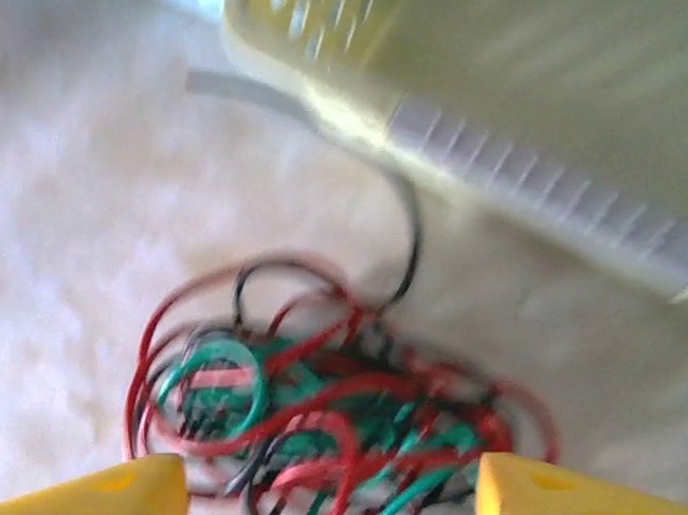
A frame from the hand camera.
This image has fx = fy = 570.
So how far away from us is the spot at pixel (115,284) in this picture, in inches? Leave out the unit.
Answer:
9.6
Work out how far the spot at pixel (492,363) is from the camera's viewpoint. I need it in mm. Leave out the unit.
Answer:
206
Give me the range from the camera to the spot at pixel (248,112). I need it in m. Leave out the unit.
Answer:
0.249
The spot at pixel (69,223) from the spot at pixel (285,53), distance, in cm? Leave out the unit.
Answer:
15.5
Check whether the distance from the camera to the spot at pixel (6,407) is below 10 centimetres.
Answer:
nope
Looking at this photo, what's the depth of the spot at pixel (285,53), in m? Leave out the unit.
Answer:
0.155
